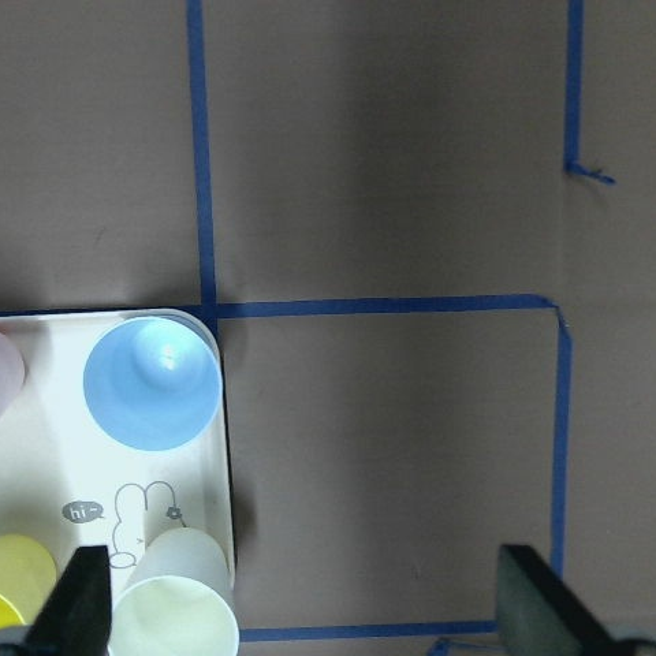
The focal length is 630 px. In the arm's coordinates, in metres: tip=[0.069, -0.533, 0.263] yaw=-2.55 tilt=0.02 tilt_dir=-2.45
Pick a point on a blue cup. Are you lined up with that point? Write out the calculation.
Blue cup: pixel (153, 381)
Where the gripper would land: (273, 370)
Offset right in the image ~ -0.082 m
Offset up in the image ~ -0.005 m
Image right, in the arm's axes = (cos(yaw), sin(yaw)) = (cos(-2.55), sin(-2.55)) = (-0.830, -0.558)
Image up, in the arm's axes = (-sin(yaw), cos(yaw)) = (0.558, -0.830)
Move = offset right * image right + offset up * image up = -0.082 * (-0.830, -0.558) + (-0.005) * (0.558, -0.830) = (0.065, 0.050) m
Goal = tip + move = (0.069, -0.533) + (0.065, 0.050) = (0.134, -0.483) m
Distance to move = sqrt(0.065**2 + 0.050**2) = 0.082 m
Lined up (within 0.02 m)? 0.082 >= 0.02, so no
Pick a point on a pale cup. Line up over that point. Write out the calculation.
Pale cup: pixel (174, 614)
Where the gripper would land: (273, 370)
Offset right in the image ~ -0.073 m
Offset up in the image ~ -0.166 m
Image right, in the arm's axes = (cos(yaw), sin(yaw)) = (cos(-2.55), sin(-2.55)) = (-0.830, -0.558)
Image up, in the arm's axes = (-sin(yaw), cos(yaw)) = (0.558, -0.830)
Move = offset right * image right + offset up * image up = -0.073 * (-0.830, -0.558) + (-0.166) * (0.558, -0.830) = (-0.032, 0.179) m
Goal = tip + move = (0.069, -0.533) + (-0.032, 0.179) = (0.037, -0.354) m
Distance to move = sqrt((-0.032)**2 + 0.179**2) = 0.182 m
Lined up before moving (within 0.02 m)? 0.182 >= 0.02, so no
